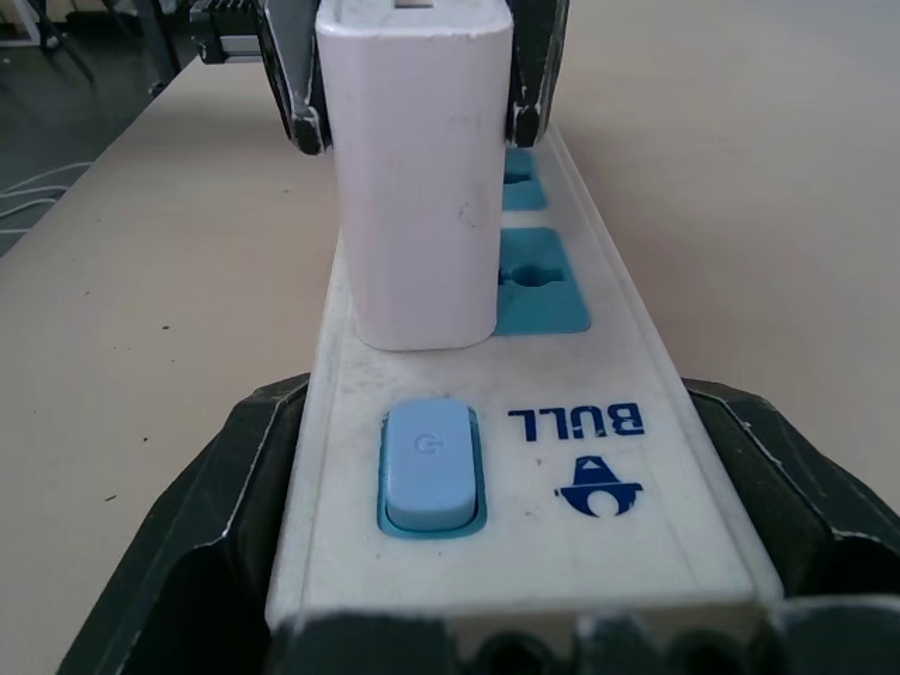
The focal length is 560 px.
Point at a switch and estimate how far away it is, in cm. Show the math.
Position in the image: (429, 456)
Edges: (422, 399), (434, 531)
Size in pixels = sqrt((434 - 422)**2 + (531 - 399)**2) = 133 px
True size ~ 1.7 cm
Depth = focal length * true size / size in pixels = 560 * 1.7 / 133 = 7.2 cm
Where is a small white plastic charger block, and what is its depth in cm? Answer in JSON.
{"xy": [414, 71], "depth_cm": 6.3}
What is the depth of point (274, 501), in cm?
6.8
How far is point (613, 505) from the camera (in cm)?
6.6
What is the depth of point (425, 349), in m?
0.086
